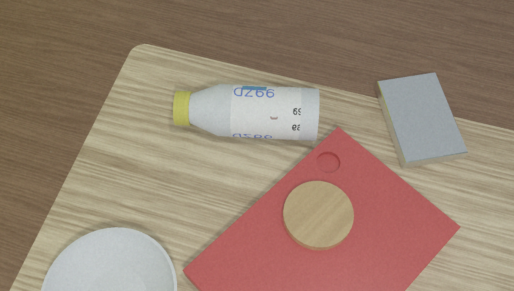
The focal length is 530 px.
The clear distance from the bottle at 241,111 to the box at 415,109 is 0.060 m.
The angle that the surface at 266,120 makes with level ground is 49°.
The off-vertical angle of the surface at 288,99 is 89°.
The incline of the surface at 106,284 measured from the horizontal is 0°.
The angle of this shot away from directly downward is 28°.
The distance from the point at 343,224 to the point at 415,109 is 0.136 m.
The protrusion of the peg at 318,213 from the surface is 0.008 m.
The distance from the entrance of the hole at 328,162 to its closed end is 0.005 m.
